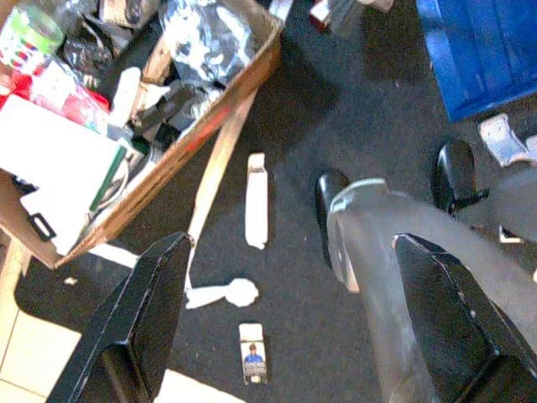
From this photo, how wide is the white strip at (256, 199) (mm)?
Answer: It measures about 43 millimeters.
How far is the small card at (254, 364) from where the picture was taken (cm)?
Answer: Approximately 67.5 centimeters.
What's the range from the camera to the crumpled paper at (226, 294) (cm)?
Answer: Roughly 65.2 centimeters from the viewpoint.
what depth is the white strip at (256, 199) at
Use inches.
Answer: Roughly 24.3 inches.
